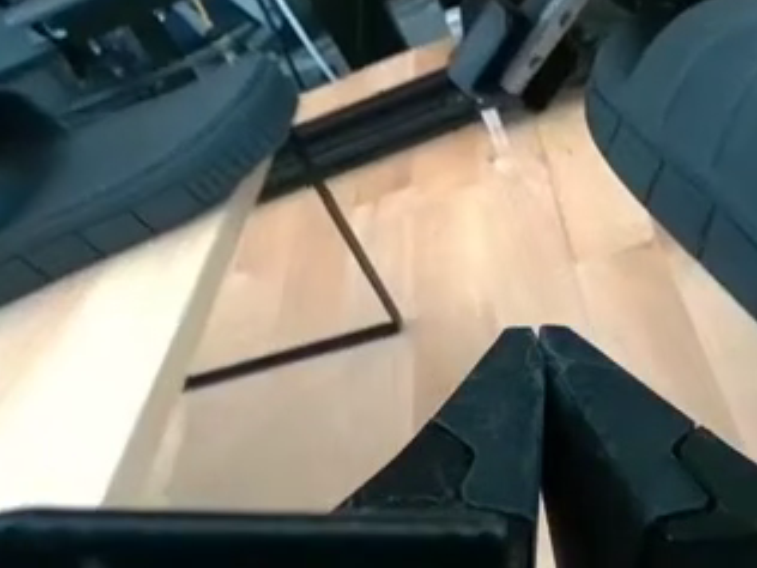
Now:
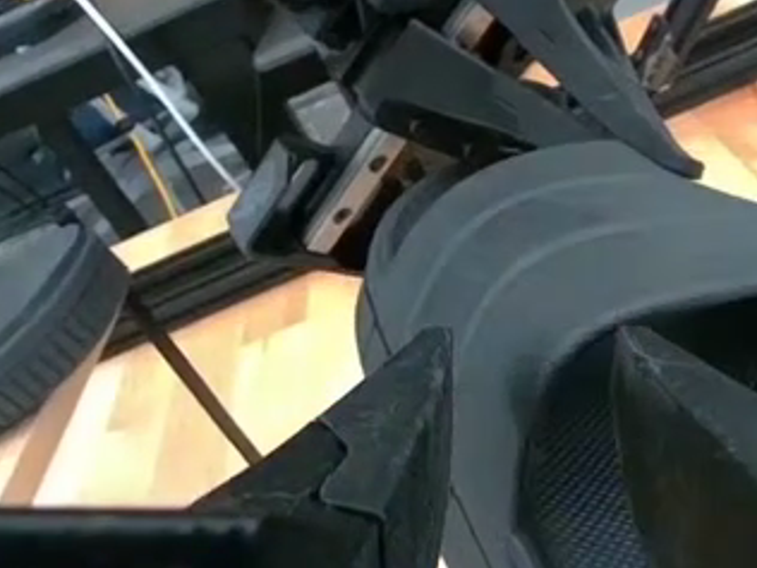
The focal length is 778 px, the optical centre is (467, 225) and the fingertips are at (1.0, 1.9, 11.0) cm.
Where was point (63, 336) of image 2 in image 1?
[255, 134]
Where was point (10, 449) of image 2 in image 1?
[210, 225]
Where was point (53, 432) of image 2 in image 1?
[238, 221]
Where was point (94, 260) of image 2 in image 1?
[276, 78]
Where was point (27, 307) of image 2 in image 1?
[229, 105]
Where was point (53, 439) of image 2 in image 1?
[238, 229]
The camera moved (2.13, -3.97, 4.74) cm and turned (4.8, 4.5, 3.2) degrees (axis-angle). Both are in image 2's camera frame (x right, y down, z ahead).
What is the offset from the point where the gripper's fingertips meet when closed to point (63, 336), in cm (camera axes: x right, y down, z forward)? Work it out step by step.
Same point in image 1: (255, 134)
Lens distortion: small
Corrected for the turn = (255, 134) rotated by (-4.8, -4.5, -3.2) degrees = (186, 212)
Disparity in y = 212 − 336 = -124 px
Pixels from centre = 212 − 225 = -13 px
Depth = (focal length × move down − pixels from centre × move ahead) ÷ disparity = (778 × (-3.97) − (-13) × 4.74) ÷ (-124) = (-3088.66 − (-61.62)) ÷ (-124) = -3027.04 ÷ (-124) = 24.4 cm
Right of the camera = (x − centre x) × depth ÷ focal length = (63 − 467) × 24.4 ÷ 778 = -12.7 cm
Down from the camera = (y − centre y) × depth ÷ focal length = (336 − 225) × 24.4 ÷ 778 = 3.5 cm
Offset = (right, down, depth) − fingertips = (-12.7, 3.5, 24.4) − (1.0, 1.9, 11.0) = (-13.7, 1.6, 13.4) cm
Would the fingertips close on that exact spot? no
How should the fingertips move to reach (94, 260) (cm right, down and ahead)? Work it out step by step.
Same point in image 1: (276, 78)
Lens distortion: small
Corrected for the turn = (276, 78) rotated by (-4.8, -4.5, -3.2) degrees = (206, 155)
Disparity in x = 206 − 94 = 112 px
Pixels from centre = 206 − 467 = -261 px
Depth = (focal length × move right − pixels from centre × move ahead) ÷ disparity = (778 × 2.13 − (-261) × 4.74) ÷ 112 = (1657.14 − (-1237.14)) ÷ 112 = 2894.28 ÷ 112 = 25.8 cm
Right of the camera = (x − centre x) × depth ÷ focal length = (94 − 467) × 25.8 ÷ 778 = -12.4 cm
Down from the camera = (y − centre y) × depth ÷ focal length = (260 − 225) × 25.8 ÷ 778 = 1.2 cm
Offset = (right, down, depth) − fingertips = (-12.4, 1.2, 25.8) − (1.0, 1.9, 11.0) = (-13.4, -0.7, 14.8) cm
Would the fingertips close on that exact spot? no
